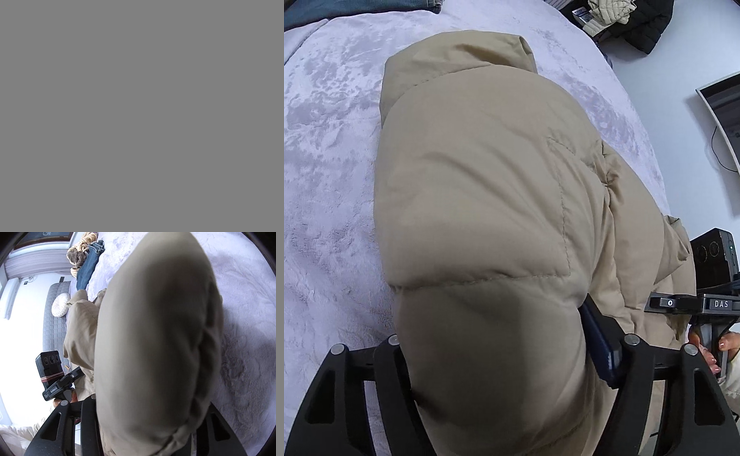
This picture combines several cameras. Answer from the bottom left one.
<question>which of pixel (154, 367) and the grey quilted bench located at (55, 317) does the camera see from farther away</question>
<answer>The grey quilted bench located at (55, 317) is the farther one.</answer>
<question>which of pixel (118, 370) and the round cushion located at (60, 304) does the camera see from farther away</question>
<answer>The round cushion located at (60, 304) is the farther one.</answer>
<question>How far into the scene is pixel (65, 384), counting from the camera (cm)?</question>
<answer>Looks like 16.3 centimetres.</answer>
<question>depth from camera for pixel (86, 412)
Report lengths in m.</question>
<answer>I'd estimate 0.061 metres.</answer>
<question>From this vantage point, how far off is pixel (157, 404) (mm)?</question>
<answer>Somewhere near 47 millimetres.</answer>
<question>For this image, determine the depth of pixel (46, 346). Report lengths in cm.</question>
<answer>Pixel (46, 346) sits about 112.9 centimetres away.</answer>
